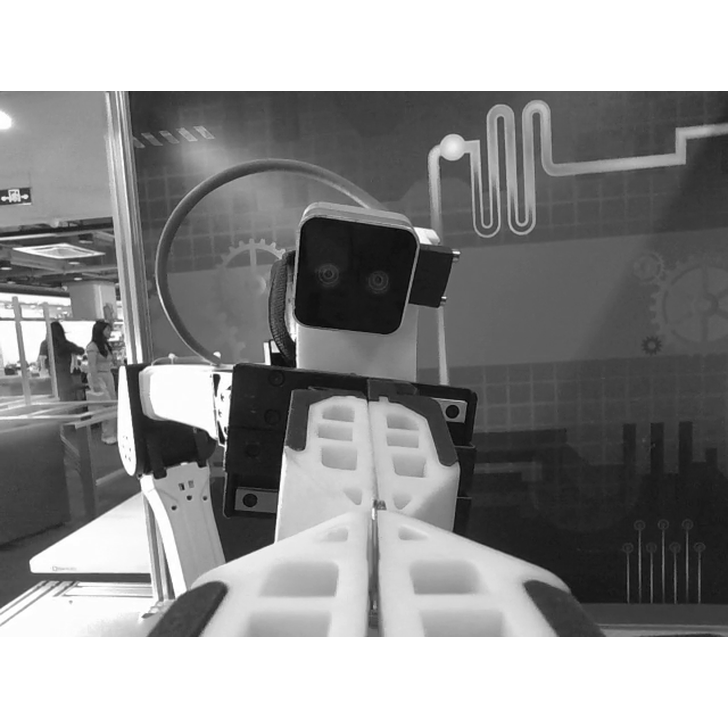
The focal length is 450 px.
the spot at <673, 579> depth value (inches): 28.8
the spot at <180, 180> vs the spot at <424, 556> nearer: spot at <424, 556>
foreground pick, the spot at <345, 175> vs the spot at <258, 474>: spot at <258, 474>
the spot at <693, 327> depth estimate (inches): 27.2
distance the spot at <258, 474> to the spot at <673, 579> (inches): 33.1
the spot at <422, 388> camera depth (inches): 7.6
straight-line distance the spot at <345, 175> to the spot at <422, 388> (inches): 24.3
